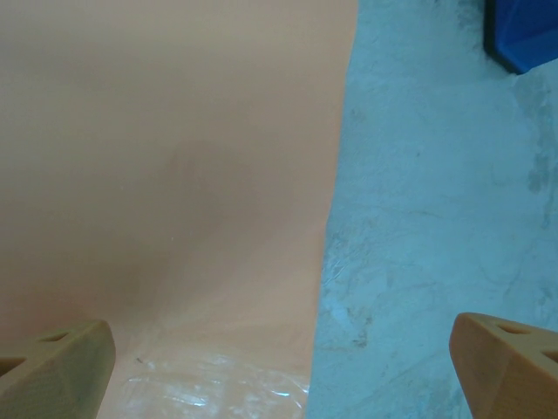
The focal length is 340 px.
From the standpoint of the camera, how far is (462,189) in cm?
23.7

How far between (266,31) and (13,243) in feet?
0.38

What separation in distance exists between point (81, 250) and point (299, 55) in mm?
116

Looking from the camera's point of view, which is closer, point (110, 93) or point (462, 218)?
point (110, 93)

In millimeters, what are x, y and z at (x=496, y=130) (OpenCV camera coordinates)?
(178, -62, 271)

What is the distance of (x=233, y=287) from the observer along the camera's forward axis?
0.423 feet

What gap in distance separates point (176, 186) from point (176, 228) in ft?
0.05

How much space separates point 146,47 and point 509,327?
131mm

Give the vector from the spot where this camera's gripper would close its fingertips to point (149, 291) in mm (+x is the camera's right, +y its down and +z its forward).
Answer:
(-42, -7, 17)

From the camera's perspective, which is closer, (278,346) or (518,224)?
(278,346)

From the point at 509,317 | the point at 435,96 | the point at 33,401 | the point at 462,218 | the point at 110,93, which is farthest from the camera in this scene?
the point at 509,317

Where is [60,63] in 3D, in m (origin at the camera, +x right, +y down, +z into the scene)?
(-0.062, -0.041, 0.096)

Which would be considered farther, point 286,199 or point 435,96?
point 435,96

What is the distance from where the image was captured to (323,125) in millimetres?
158

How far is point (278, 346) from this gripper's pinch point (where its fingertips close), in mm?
53

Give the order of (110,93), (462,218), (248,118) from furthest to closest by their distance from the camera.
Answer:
(462,218) > (248,118) > (110,93)

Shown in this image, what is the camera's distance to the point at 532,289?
31.5 cm

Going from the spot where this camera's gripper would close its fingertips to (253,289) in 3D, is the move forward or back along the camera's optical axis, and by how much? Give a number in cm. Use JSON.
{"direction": "forward", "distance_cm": 4.0}

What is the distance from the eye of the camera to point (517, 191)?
0.30 meters

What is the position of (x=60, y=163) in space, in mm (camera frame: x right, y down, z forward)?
(-61, -12, 96)

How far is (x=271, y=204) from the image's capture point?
140mm

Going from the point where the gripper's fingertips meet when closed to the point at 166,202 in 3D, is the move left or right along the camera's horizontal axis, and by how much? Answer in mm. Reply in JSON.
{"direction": "left", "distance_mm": 37}

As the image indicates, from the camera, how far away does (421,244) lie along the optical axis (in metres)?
0.21

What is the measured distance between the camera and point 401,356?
0.19 m

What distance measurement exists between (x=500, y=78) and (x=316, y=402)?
284mm

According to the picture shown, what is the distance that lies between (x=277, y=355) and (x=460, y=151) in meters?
0.19

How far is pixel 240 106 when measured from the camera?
0.431 ft
